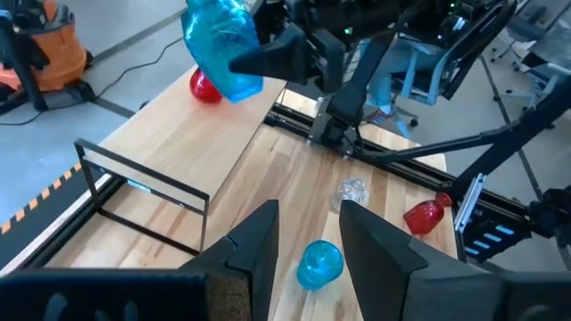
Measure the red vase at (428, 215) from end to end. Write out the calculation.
True span ~ 11.0 cm
Opposite edges: (409, 226), (451, 202)
Span in pixels = sqrt((451 - 409)**2 + (226 - 202)**2) = 48 px
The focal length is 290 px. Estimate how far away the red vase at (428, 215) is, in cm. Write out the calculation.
Depth = focal length * true span / span in pixels = 290 * 11.0 / 48 = 66.5 cm
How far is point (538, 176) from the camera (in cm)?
266.8
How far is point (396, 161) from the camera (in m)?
0.769
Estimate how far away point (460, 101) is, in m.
3.191
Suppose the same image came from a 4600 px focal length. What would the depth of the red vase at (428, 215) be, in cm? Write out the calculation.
Depth = focal length * true span / span in pixels = 4600 * 11.0 / 48 = 1054.2 cm
